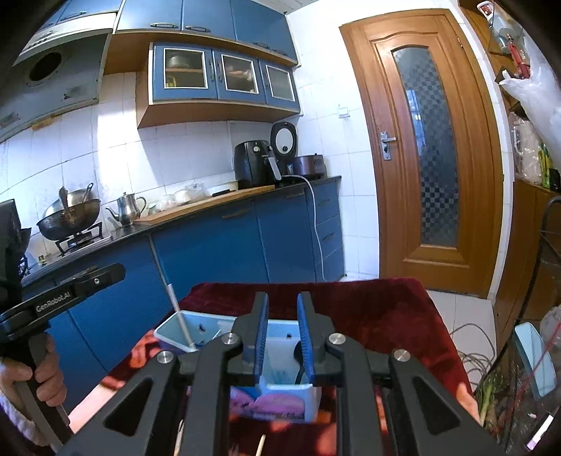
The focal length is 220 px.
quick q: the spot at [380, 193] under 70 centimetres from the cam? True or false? False.
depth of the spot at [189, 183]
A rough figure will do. 118 centimetres.
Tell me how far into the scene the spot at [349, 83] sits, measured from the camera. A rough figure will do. 109 centimetres.
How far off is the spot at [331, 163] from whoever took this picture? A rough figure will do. 144 centimetres.
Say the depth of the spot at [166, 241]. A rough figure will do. 66 centimetres.
